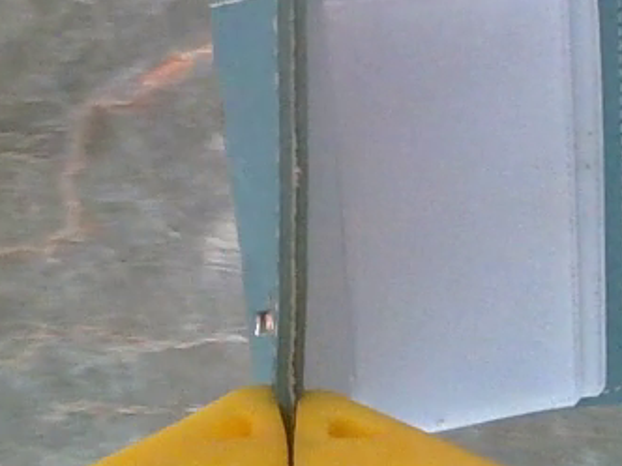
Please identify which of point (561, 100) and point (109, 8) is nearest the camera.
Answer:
Point (561, 100).
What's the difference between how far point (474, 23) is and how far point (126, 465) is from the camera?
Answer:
7.5 cm.
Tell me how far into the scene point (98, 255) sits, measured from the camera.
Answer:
23.9 cm.
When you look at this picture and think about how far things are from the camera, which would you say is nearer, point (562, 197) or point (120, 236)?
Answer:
Point (562, 197).
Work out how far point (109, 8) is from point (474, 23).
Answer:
10.9 cm.
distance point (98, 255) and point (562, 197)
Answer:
14.7 cm.
